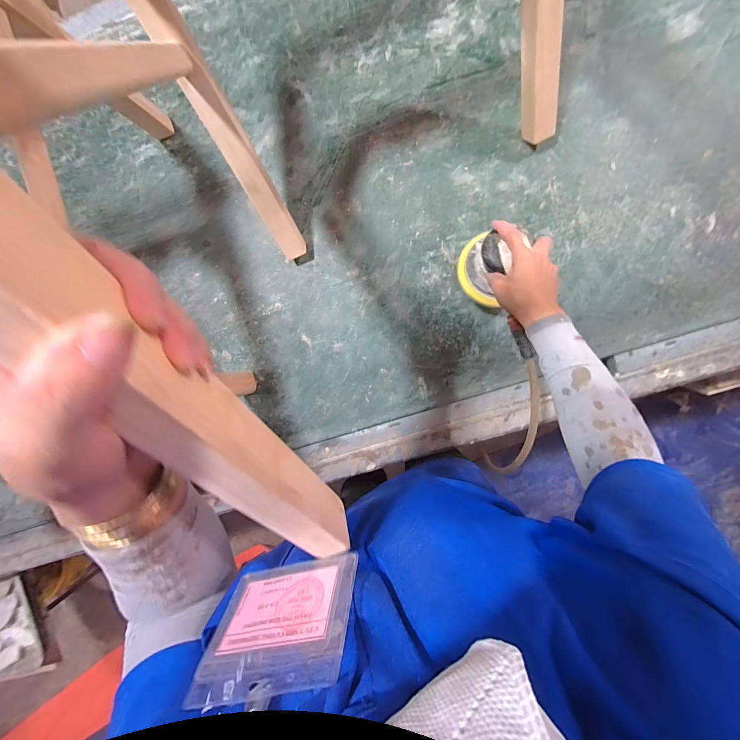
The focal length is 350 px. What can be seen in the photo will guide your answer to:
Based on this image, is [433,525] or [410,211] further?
[410,211]

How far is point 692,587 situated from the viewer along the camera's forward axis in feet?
0.54

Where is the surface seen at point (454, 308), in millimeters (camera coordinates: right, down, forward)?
(146, -107, 599)

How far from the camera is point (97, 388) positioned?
0.360ft

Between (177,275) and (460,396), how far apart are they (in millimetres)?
566

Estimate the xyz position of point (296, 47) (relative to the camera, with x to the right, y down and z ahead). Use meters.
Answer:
(-0.129, -0.561, 0.600)

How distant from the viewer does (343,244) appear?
24.27 inches

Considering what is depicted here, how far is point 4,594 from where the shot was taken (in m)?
0.89

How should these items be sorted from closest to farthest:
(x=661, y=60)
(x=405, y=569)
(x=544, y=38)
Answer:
(x=405, y=569)
(x=544, y=38)
(x=661, y=60)

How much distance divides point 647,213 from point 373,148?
1.517ft

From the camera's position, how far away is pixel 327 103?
0.60 metres

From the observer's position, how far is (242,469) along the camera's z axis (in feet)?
0.56

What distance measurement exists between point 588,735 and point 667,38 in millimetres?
869

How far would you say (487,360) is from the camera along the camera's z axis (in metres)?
0.60

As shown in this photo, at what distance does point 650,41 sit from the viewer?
544mm

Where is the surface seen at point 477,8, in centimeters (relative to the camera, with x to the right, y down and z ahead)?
(17.6, -59.2, 56.4)

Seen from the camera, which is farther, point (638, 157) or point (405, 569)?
point (638, 157)

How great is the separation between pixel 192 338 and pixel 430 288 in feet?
1.63

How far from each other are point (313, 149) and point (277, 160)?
67 millimetres

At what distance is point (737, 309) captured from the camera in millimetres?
551

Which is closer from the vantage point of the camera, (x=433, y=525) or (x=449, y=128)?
(x=433, y=525)

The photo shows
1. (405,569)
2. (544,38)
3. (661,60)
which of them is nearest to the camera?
(405,569)

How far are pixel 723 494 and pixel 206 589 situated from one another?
5.992 ft
